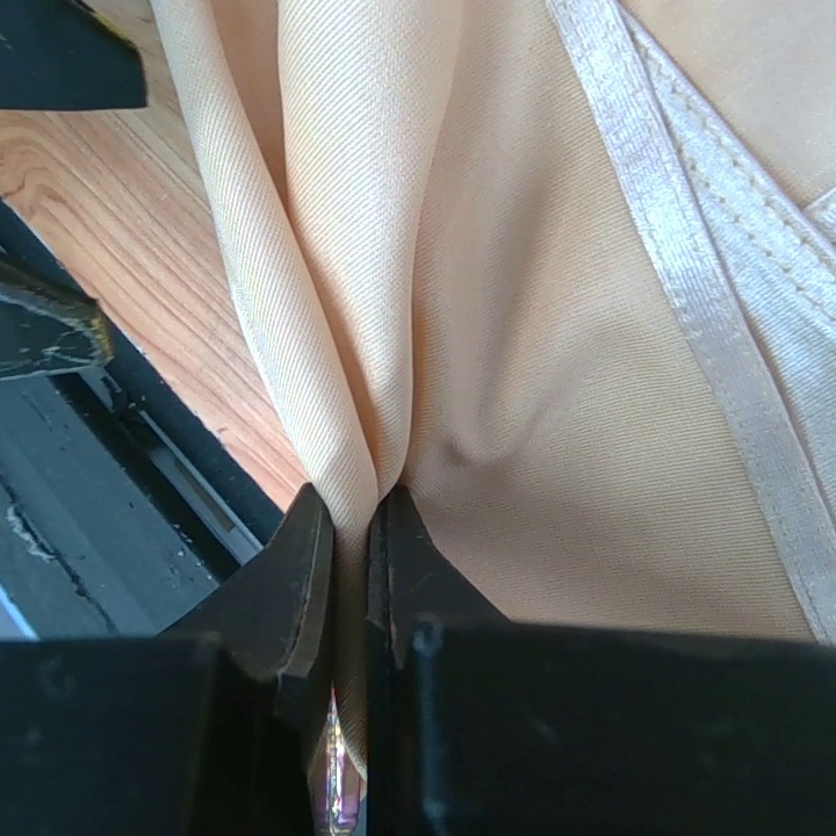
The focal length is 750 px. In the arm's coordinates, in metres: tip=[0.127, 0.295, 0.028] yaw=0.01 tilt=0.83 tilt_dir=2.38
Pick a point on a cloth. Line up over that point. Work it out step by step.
Cloth: pixel (485, 367)
Where the gripper would land: (396, 474)
Offset right in the picture ≈ 0.021 m
Offset up in the picture ≈ 0.028 m
Picture right, in the arm's axes = (cos(yaw), sin(yaw)) = (cos(0.01), sin(0.01)) = (1.000, 0.010)
Picture up, in the arm's axes = (-sin(yaw), cos(yaw)) = (-0.010, 1.000)
Move = offset right × picture right + offset up × picture up = 0.021 × (1.000, 0.010) + 0.028 × (-0.010, 1.000) = (0.021, 0.028) m
New position = tip + move = (0.127, 0.295) + (0.021, 0.028) = (0.148, 0.323) m
Distance to move = √(0.021² + 0.028²) = 0.035 m
Lined up before moving (within 0.02 m)? 0.035 ≥ 0.02, so no
